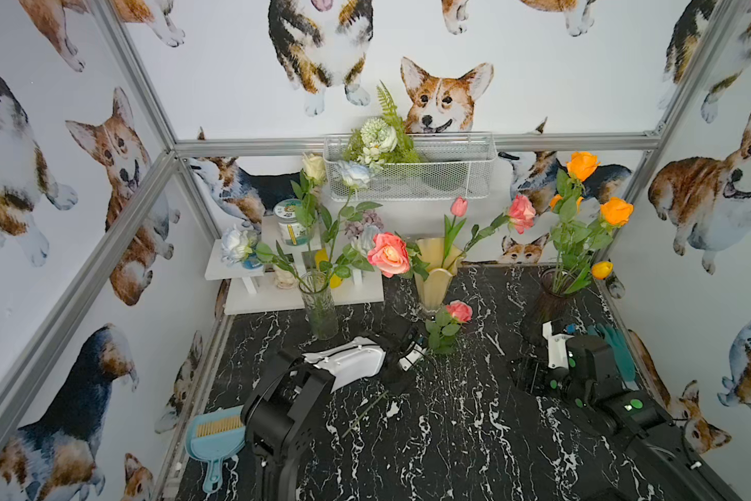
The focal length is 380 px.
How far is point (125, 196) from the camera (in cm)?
78.7
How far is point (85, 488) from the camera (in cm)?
67.5
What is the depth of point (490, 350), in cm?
104.7
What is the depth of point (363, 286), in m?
1.174
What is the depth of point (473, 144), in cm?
93.3
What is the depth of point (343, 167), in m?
0.803
